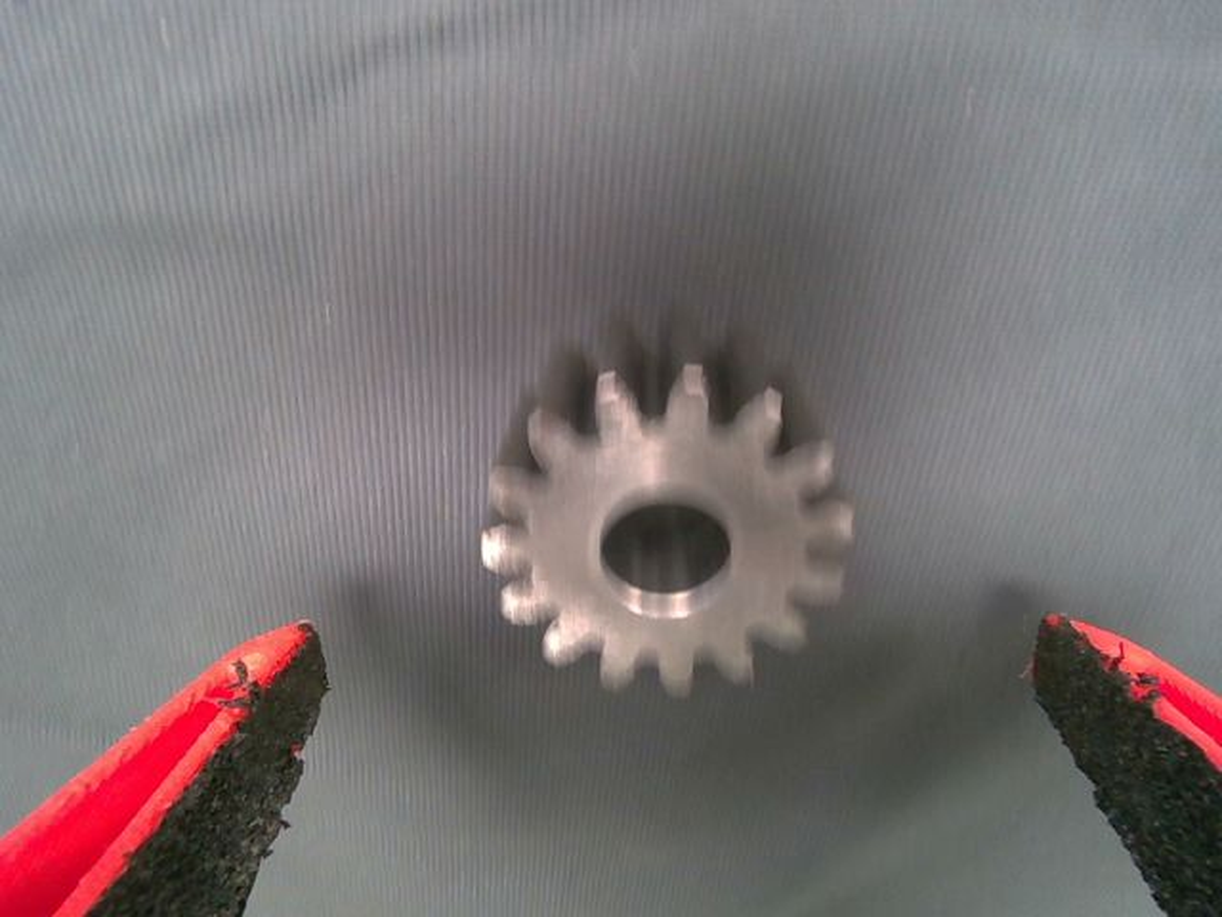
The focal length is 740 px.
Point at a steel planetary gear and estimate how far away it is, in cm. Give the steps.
Location: (676, 459)
Opposite edges: (495, 508), (844, 548)
Apparent size = √((844 - 495)² + (548 - 508)²) = 351 px
True size ≈ 3.9 cm
Distance from the camera = focal length · true size / apparent size = 740 · 3.9 / 351 = 8.2 cm
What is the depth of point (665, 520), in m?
0.086
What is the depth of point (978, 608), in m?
0.115
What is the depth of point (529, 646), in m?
0.121
